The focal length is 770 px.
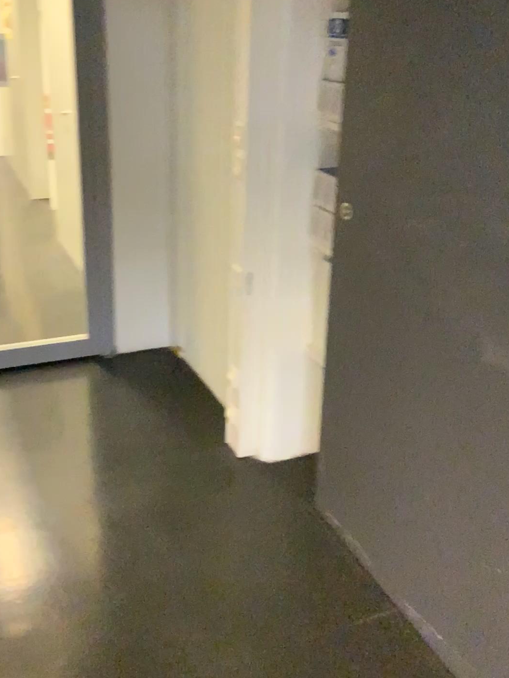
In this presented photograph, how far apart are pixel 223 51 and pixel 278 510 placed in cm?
165

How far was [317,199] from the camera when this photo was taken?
253 centimetres

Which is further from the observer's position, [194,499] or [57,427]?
[57,427]

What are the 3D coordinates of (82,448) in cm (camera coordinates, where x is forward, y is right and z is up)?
(294, -65, -41)

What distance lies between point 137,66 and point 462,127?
198 centimetres

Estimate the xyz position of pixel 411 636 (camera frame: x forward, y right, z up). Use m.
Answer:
(2.12, 0.42, -0.79)

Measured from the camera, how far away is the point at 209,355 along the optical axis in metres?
3.31

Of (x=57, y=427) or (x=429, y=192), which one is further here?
(x=57, y=427)

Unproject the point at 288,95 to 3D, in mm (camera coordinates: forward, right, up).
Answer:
(2382, 109, 770)

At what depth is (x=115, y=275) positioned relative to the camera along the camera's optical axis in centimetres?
359

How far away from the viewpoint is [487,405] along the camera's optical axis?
1.72 meters

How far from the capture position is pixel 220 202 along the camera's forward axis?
2970 mm

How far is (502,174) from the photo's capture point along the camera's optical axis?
1570mm

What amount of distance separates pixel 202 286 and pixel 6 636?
63.8 inches

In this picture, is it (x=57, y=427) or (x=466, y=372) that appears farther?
(x=57, y=427)

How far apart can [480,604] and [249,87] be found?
5.27ft

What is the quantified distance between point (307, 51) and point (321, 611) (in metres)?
1.66

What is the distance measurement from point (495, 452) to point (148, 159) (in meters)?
2.23

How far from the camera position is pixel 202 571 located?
2.34m

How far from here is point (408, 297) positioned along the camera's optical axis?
1952mm

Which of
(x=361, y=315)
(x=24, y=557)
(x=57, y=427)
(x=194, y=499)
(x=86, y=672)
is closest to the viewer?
(x=86, y=672)

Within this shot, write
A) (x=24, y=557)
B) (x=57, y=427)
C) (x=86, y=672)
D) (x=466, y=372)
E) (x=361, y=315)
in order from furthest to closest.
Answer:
(x=57, y=427) > (x=24, y=557) > (x=361, y=315) > (x=86, y=672) > (x=466, y=372)

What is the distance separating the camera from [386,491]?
2.18 m
